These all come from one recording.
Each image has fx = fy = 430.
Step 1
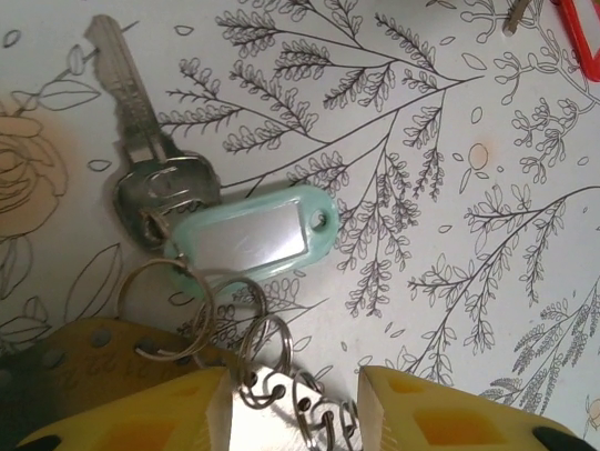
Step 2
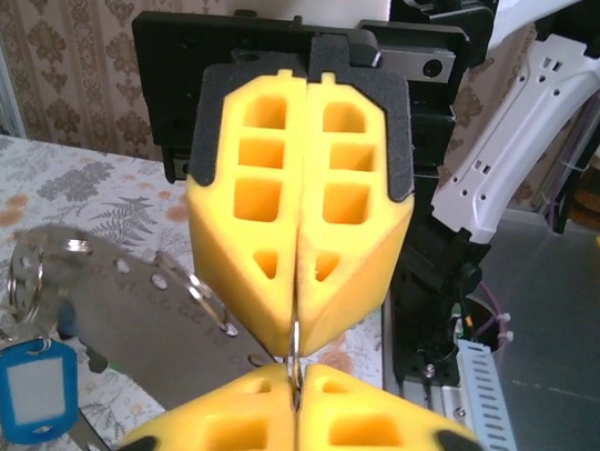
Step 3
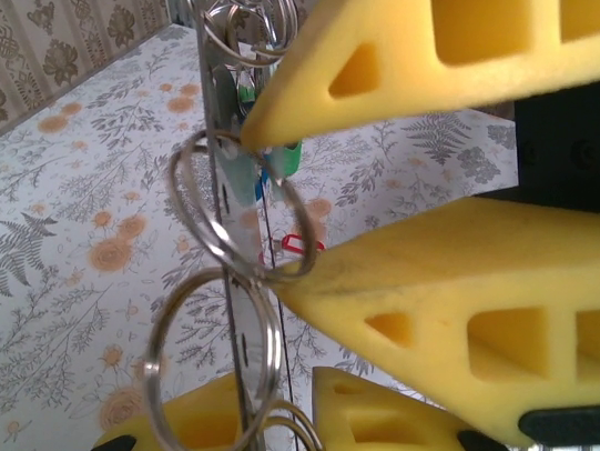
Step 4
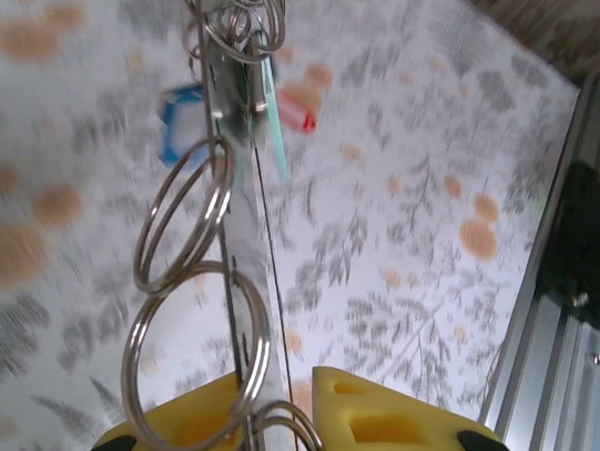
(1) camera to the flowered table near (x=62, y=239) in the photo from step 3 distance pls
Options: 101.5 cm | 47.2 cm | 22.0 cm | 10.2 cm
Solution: 47.2 cm
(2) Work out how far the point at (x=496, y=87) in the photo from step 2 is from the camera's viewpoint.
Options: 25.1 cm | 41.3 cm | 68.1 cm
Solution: 68.1 cm
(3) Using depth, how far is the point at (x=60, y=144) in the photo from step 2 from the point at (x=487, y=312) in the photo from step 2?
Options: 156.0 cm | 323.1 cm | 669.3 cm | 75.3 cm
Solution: 75.3 cm
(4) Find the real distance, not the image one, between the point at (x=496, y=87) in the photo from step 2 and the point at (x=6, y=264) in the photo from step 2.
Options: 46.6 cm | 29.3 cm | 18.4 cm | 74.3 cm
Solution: 74.3 cm
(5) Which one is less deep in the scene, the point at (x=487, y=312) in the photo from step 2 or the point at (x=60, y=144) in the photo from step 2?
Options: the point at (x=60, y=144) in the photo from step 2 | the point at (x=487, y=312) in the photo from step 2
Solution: the point at (x=487, y=312) in the photo from step 2
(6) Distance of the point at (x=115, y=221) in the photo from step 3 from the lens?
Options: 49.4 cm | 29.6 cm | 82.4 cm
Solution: 49.4 cm
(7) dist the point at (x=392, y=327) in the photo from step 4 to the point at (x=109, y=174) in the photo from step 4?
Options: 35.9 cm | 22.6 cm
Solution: 22.6 cm
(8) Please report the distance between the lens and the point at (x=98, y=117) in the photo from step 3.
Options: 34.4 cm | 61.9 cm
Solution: 61.9 cm
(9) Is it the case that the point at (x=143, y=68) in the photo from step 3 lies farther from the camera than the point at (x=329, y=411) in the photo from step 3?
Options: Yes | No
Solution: Yes
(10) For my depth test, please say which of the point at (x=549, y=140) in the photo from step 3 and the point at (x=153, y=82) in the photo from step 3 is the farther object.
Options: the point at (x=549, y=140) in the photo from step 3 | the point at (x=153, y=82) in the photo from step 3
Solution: the point at (x=153, y=82) in the photo from step 3
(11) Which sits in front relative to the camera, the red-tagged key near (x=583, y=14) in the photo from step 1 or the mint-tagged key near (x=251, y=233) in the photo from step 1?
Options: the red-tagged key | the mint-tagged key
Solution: the mint-tagged key
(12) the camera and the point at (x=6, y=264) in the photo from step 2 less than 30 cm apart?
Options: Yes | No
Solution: No
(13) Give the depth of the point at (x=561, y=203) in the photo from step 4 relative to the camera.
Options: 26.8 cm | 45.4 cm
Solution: 45.4 cm
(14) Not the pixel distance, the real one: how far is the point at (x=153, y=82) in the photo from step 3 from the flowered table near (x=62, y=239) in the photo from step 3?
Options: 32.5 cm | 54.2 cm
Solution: 32.5 cm
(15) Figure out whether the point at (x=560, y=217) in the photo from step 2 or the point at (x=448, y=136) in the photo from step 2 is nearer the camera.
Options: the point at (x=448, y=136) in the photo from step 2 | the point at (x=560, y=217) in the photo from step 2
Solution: the point at (x=448, y=136) in the photo from step 2
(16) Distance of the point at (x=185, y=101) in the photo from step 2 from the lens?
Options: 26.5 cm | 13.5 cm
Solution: 13.5 cm
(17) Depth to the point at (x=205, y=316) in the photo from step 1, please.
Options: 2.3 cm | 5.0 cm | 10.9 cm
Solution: 10.9 cm
